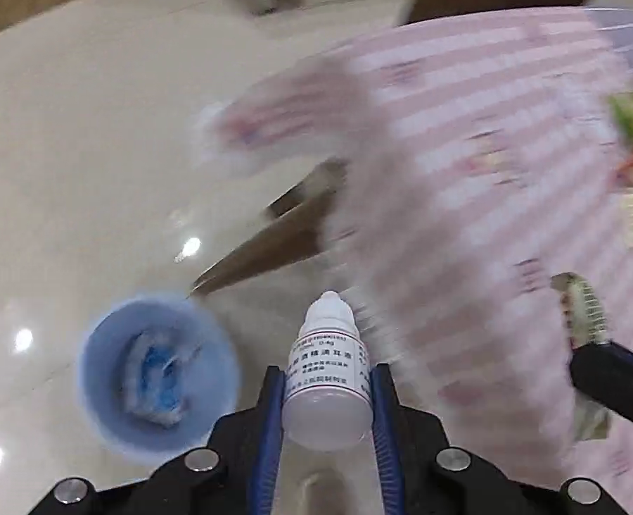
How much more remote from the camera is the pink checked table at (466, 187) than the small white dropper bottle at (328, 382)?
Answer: ~14.0 cm.
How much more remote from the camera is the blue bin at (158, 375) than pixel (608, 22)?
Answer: ~35.1 cm.
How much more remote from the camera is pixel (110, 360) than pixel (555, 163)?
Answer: ~39.9 cm.
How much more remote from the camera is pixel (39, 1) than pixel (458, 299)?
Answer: ~74.6 cm.
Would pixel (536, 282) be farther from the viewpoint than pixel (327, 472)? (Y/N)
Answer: N.
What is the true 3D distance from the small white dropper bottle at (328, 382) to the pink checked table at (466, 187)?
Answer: ~17.8 cm.
